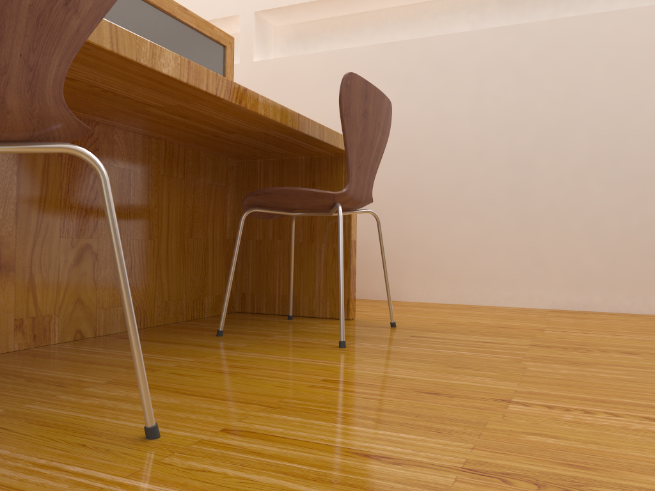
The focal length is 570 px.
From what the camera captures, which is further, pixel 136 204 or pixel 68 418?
pixel 136 204

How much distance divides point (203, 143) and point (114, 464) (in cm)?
126

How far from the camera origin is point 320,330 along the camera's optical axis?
166 cm

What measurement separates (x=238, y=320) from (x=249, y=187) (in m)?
0.50

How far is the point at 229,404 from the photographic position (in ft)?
2.85

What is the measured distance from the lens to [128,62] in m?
0.98

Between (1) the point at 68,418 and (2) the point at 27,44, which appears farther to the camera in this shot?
(1) the point at 68,418

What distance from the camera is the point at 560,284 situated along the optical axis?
2.34 metres

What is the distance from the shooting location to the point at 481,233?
8.11ft

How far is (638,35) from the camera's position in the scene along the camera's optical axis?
2.23m

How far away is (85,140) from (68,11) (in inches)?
35.1

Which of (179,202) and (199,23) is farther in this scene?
(199,23)

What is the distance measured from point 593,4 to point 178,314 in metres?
2.20

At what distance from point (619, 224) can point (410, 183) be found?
876 mm

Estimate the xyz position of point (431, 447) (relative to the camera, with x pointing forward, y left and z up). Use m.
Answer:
(0.69, -0.13, -0.25)

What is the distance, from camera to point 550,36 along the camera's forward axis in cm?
236

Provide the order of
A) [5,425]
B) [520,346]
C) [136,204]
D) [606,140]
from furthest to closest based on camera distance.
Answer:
[606,140], [136,204], [520,346], [5,425]

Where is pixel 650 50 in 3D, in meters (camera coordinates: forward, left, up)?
(2.22, -1.26, 0.76)

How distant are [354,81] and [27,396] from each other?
3.29ft

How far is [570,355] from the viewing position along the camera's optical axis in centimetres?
131

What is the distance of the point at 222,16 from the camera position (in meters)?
3.04

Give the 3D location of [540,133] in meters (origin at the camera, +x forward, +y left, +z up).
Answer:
(2.38, -0.89, 0.47)

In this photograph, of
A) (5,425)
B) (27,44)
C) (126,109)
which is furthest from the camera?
(126,109)
